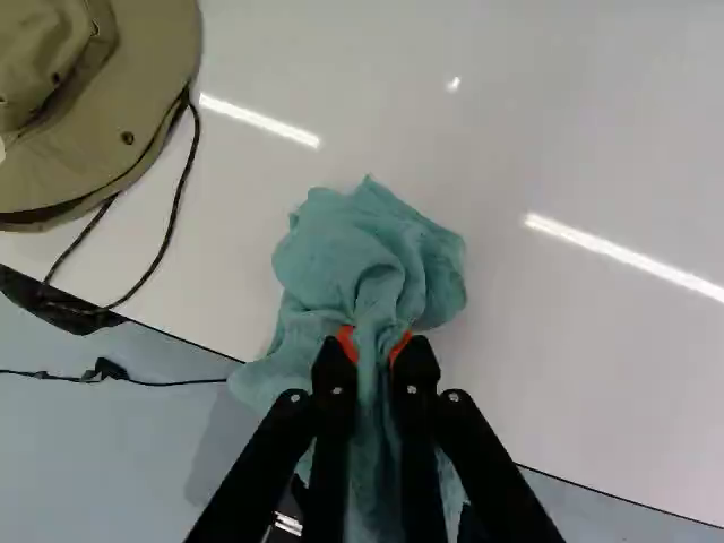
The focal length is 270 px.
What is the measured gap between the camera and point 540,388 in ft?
0.799

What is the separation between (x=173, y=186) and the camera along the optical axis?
262mm

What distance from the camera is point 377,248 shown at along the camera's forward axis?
0.484 feet

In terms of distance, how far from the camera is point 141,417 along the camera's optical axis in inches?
40.39

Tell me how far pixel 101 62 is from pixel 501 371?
47.6 centimetres

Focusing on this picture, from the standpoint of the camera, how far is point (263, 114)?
263 millimetres

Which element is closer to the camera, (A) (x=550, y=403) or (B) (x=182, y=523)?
(A) (x=550, y=403)

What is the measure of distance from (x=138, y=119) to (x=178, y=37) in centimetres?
9.0

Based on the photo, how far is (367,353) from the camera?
120 mm

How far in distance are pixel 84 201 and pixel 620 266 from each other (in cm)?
51.3

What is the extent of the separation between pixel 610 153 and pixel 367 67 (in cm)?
24.8

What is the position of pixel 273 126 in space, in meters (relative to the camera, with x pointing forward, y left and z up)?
(0.262, 0.097, 0.152)

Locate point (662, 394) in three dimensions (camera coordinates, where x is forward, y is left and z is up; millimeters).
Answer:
(240, -266, -104)

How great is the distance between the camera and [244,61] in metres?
0.266

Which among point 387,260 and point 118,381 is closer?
point 387,260

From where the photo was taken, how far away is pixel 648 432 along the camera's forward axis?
9.39 inches

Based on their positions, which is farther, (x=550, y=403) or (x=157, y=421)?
(x=157, y=421)
